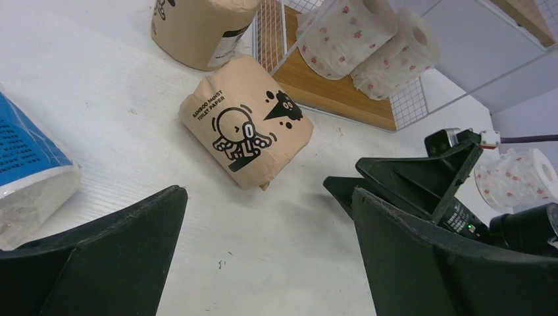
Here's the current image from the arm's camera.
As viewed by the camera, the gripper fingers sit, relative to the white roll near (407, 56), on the left.
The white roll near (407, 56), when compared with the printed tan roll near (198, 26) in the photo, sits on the right.
